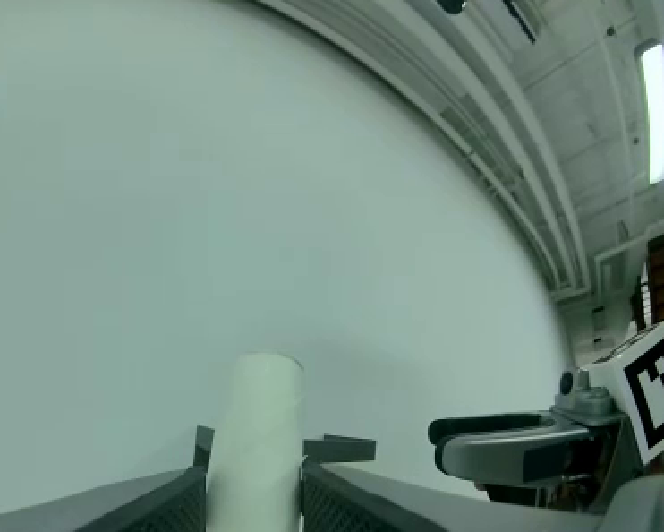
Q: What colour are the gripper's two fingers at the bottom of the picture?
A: They are dark grey, close to black.
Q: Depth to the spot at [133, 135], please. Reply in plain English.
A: 32.5 cm from the camera.
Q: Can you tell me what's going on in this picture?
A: A gripper with two dark fingers is holding a pale, upright cylinder in front of a big blank wall. At the right there is another grey mechanical device beside a black-and-white square marker. Pipes and a bright light can be seen up on the ceiling.
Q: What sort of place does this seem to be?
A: It looks like an indoor space with a plain, pale wall and an exposed ceiling with pipes running along it.
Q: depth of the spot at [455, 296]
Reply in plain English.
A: Depth: 78.6 cm.
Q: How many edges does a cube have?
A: A cube has twelve edges.
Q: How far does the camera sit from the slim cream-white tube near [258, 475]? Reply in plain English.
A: It's about 8.7 cm away.
